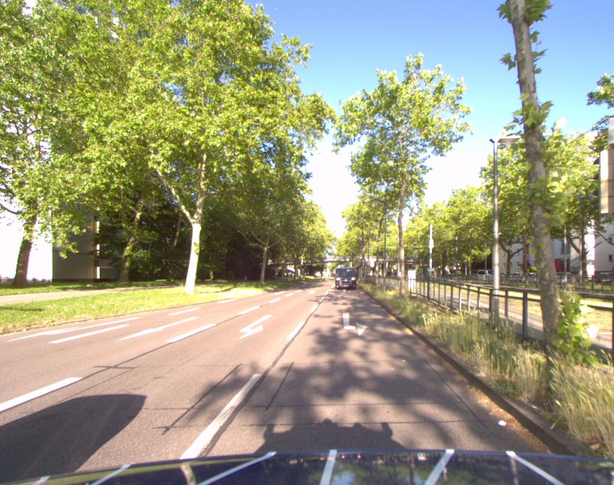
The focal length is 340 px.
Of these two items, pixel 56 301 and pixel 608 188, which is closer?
pixel 608 188

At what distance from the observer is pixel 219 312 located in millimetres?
16189

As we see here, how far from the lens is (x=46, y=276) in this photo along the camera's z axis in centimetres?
3679

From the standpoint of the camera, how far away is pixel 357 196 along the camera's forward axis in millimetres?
27435

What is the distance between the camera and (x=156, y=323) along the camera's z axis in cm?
1306

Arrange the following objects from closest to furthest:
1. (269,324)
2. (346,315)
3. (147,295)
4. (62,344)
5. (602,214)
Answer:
(602,214) → (62,344) → (269,324) → (346,315) → (147,295)

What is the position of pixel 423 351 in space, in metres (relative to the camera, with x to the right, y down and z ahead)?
(2.41, 2.24, 6.76)

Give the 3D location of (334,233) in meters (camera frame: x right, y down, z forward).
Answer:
(5.23, -1.54, 64.34)

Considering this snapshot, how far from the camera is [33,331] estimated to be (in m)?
11.3

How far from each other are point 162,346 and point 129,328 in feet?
13.3

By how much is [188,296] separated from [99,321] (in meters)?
8.42

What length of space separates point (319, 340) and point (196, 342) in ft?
10.7

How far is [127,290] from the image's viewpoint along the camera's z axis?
2461 centimetres

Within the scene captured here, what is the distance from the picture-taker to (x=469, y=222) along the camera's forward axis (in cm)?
4108

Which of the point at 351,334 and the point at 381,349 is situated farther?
the point at 351,334

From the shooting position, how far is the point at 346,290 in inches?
1262

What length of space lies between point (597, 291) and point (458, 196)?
24.3m

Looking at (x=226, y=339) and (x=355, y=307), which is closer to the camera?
(x=226, y=339)

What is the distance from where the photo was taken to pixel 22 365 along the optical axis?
7295mm

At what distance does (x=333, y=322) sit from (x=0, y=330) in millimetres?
9995

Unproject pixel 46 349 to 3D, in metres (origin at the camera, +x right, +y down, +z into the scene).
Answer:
(-6.42, 2.68, 8.85)

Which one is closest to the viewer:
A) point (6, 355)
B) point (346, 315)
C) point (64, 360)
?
point (64, 360)

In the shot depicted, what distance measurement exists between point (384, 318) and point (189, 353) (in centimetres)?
682
